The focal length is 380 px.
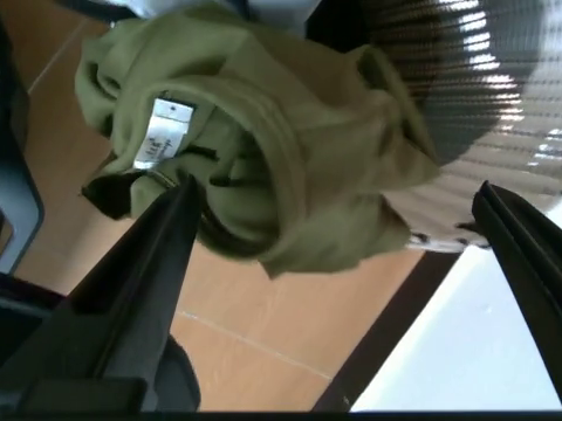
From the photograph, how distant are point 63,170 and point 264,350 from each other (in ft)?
1.69

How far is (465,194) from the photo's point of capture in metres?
0.38

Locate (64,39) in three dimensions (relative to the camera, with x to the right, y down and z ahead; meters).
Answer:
(-0.290, -0.233, 0.541)

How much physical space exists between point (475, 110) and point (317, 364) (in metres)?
0.65

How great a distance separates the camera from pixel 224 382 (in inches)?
32.26

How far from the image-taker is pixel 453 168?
0.44 metres

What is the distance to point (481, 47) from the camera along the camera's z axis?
52.9 cm

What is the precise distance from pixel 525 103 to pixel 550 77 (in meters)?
0.04

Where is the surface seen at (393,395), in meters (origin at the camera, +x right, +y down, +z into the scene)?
(0.242, 0.395, 0.790)

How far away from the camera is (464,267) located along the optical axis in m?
0.80

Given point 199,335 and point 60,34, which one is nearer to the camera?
point 60,34

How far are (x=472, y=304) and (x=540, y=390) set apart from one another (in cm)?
19.1

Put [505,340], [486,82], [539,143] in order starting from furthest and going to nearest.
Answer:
[505,340] → [486,82] → [539,143]

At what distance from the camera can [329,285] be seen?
0.82 meters

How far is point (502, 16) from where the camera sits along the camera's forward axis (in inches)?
19.32

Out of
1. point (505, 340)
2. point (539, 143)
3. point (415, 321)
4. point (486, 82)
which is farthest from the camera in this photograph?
point (415, 321)

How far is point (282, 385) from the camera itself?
2.877ft

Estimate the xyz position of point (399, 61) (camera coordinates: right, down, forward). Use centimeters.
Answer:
(19.7, -24.5, 61.2)

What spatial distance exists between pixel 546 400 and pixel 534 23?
571 mm

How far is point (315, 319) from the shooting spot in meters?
0.84

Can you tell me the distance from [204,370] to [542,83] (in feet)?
2.51

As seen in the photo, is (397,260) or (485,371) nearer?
(485,371)

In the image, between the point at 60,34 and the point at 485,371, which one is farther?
the point at 485,371
